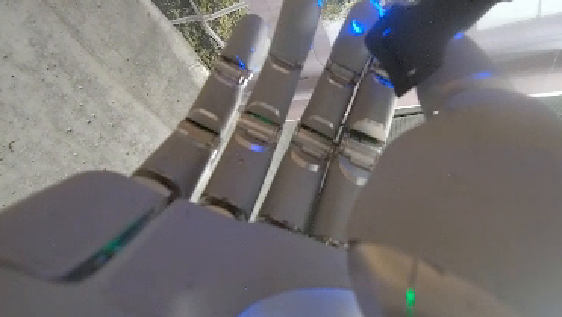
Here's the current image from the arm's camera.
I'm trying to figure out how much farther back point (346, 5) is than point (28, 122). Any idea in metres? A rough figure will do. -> approx. 0.11 m
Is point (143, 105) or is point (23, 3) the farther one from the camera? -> point (143, 105)
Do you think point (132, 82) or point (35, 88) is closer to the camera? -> point (35, 88)
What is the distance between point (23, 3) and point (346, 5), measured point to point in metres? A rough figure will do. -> approx. 0.57 m
